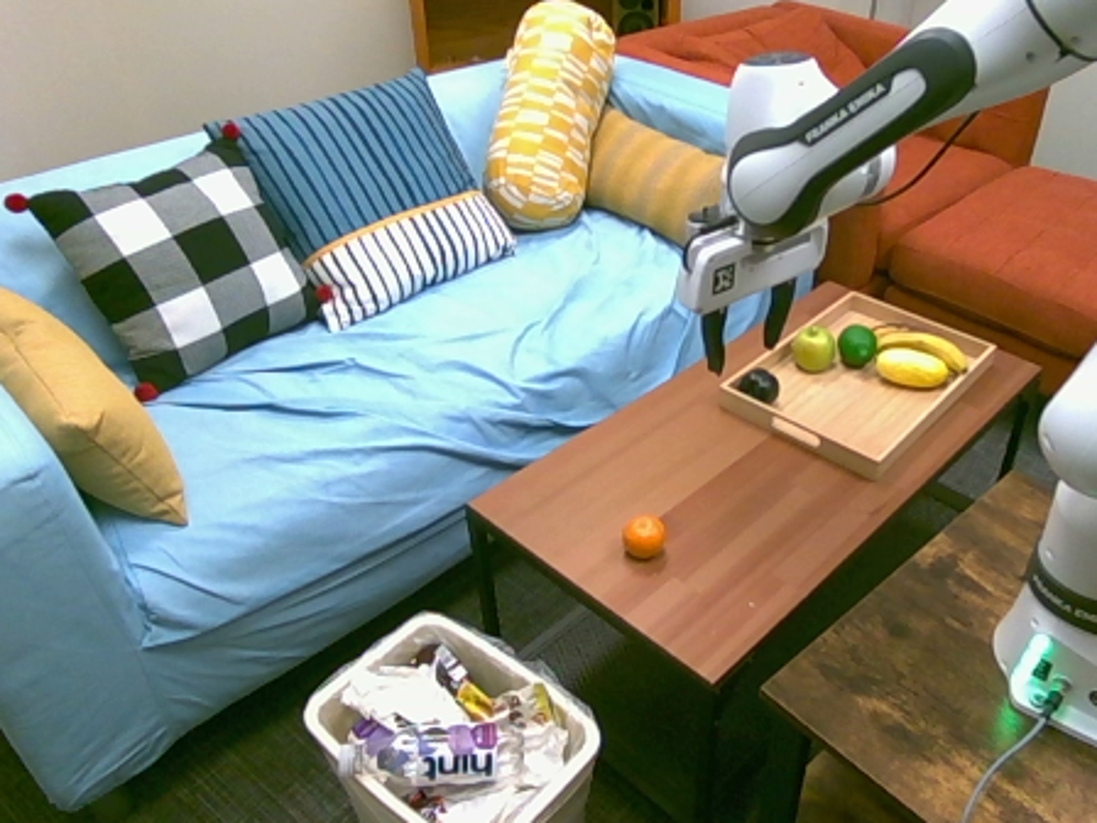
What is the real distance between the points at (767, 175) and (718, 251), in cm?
16.2
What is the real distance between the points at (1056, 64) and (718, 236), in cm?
37.6
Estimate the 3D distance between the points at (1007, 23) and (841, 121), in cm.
14.4
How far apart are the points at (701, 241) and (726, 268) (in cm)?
4.5
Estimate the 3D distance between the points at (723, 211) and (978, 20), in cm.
34.9
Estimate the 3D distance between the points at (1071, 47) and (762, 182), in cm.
26.4
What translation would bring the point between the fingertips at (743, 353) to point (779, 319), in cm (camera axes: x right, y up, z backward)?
4.3, 4.0, 0.4
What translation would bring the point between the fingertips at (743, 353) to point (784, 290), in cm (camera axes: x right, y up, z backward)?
4.6, 7.3, 2.5
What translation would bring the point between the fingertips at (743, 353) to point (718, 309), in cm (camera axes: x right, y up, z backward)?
-3.4, 4.5, 8.7
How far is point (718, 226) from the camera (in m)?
1.005
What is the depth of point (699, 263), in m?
1.000
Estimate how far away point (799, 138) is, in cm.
82.8
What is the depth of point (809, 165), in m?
0.831
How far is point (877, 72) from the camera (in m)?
0.769
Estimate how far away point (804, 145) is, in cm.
82.8
